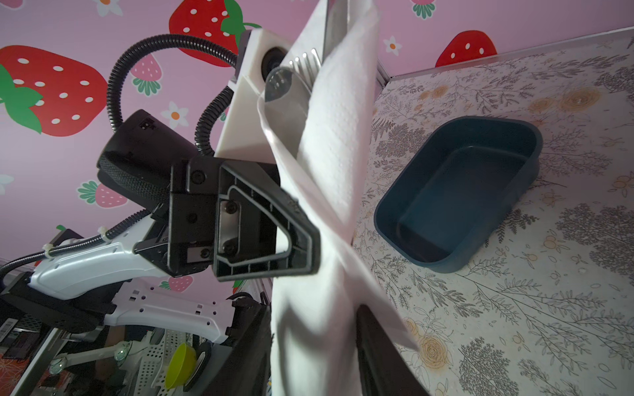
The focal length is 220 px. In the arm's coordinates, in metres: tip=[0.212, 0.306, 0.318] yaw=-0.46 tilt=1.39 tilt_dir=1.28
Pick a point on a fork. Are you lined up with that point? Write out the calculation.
Fork: at (308, 65)
Going straight down, the gripper lands at: (311, 319)
Offset right in the image ~ 0.051 m
Offset up in the image ~ 0.068 m
Image right, in the arm's axes = (cos(yaw), sin(yaw)) = (cos(-0.46), sin(-0.46)) = (0.896, -0.444)
Image up, in the arm's axes = (-sin(yaw), cos(yaw)) = (0.444, 0.896)
Move = offset right * image right + offset up * image up = 0.051 * (0.896, -0.444) + 0.068 * (0.444, 0.896) = (0.076, 0.038) m
New position = tip + move = (0.212, 0.306) + (0.076, 0.038) = (0.288, 0.344) m
Length of the move = sqrt(0.076**2 + 0.038**2) = 0.085 m
Lined up (within 0.02 m)? 0.085 >= 0.02, so no
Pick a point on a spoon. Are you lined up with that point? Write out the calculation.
Spoon: at (278, 84)
Going straight down, the gripper lands at: (311, 319)
Offset right in the image ~ 0.036 m, ignoring height (the point only appears left of the landing spot because of the viewpoint)
Offset up in the image ~ 0.067 m
Image right, in the arm's axes = (cos(yaw), sin(yaw)) = (cos(-0.46), sin(-0.46)) = (0.896, -0.444)
Image up, in the arm's axes = (-sin(yaw), cos(yaw)) = (0.444, 0.896)
Move = offset right * image right + offset up * image up = 0.036 * (0.896, -0.444) + 0.067 * (0.444, 0.896) = (0.062, 0.044) m
New position = tip + move = (0.212, 0.306) + (0.062, 0.044) = (0.274, 0.350) m
Length of the move = sqrt(0.062**2 + 0.044**2) = 0.076 m
Lined up (within 0.02 m)? 0.076 >= 0.02, so no
